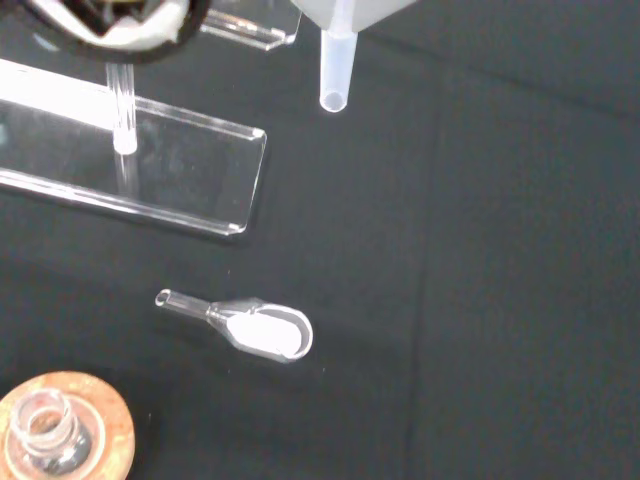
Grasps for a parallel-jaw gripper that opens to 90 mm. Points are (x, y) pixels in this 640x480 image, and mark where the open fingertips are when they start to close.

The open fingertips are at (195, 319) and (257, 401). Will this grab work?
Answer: No

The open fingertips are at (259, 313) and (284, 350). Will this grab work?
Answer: No

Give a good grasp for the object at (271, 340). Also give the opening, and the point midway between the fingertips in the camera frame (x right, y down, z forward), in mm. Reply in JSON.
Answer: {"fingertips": [[244, 291], [300, 373]], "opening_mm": 69, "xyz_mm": [-35, 63, 421]}

